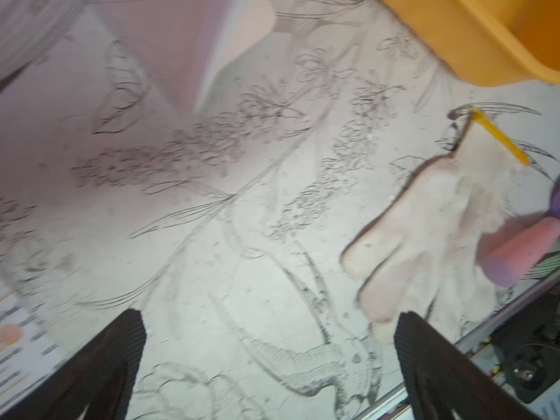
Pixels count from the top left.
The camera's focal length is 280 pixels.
Does the left half of the photo contain less or more of the yellow tray at 527,11 than the right half?
A) more
B) less
-> B)
From the middle of the image, which direction, right or left, should a sideways sweep go so that it meets the yellow tray at 527,11 on its way to the border?
A) left
B) right
-> B)
